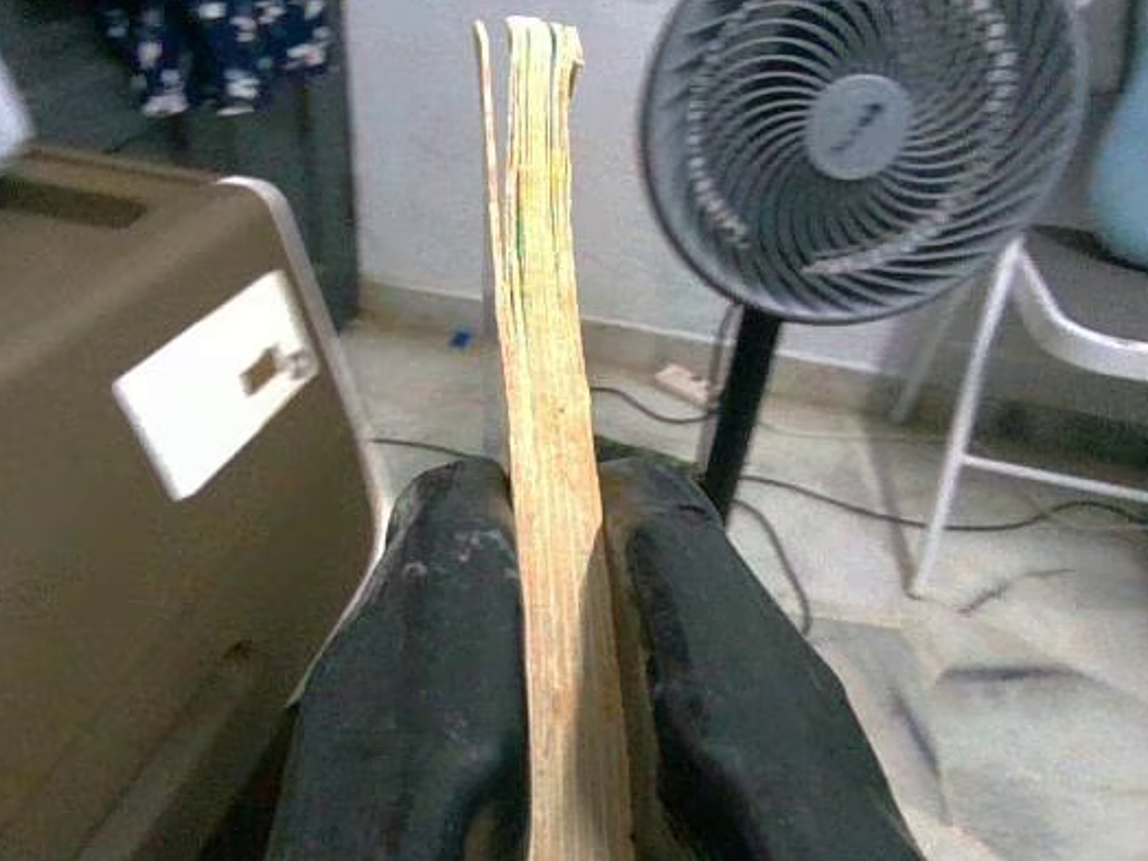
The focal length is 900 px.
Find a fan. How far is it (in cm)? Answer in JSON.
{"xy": [862, 115], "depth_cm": 52.8}
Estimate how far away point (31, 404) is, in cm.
26.6
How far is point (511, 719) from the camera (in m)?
0.06
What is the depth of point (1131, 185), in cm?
99.0
